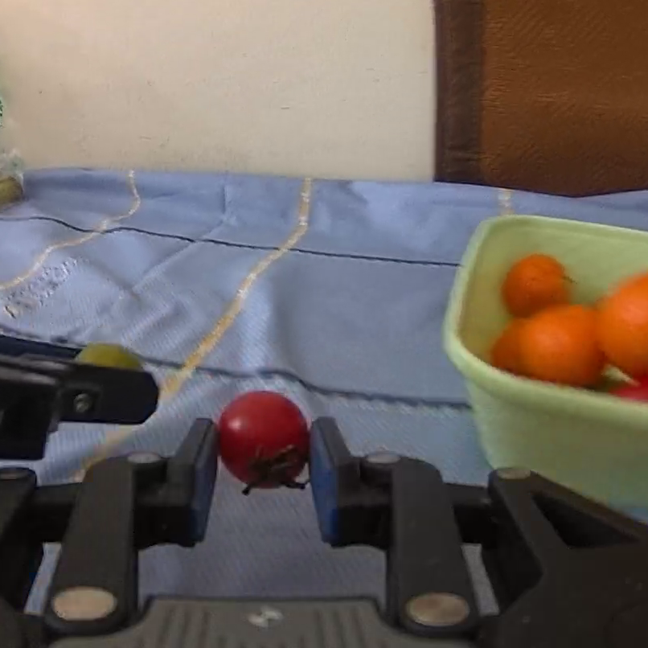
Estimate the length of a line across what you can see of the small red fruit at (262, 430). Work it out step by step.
Real span ≈ 2.2 cm
Edge pixels: (259, 391), (268, 487)
Span in the image = sqrt((268 - 259)^2 + (487 - 391)^2) = 96 px
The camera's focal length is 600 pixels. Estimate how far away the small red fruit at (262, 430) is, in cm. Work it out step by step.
Depth = focal length * real span / span in the image = 600 * 2.2 / 96 = 13.8 cm
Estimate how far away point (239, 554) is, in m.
0.178
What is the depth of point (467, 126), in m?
0.413
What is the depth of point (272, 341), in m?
0.292
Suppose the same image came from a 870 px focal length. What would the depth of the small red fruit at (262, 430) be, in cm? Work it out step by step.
Depth = focal length * real span / span in the image = 870 * 2.2 / 96 = 19.9 cm
